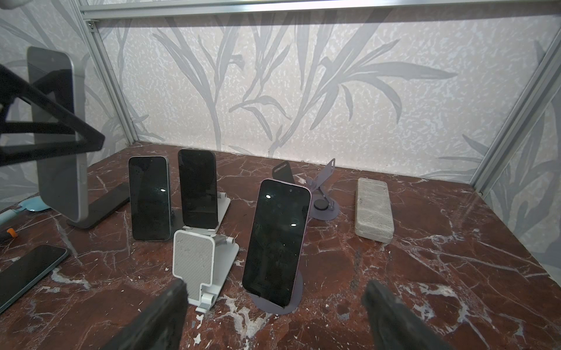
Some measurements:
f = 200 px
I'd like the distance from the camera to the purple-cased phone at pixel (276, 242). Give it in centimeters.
25.6 centimeters.
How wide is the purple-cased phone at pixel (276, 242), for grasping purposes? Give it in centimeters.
7.0 centimeters.
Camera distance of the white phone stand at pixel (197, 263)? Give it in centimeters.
27.7 centimeters.
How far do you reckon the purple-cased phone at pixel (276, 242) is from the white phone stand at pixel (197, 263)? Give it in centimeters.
11.8 centimeters.
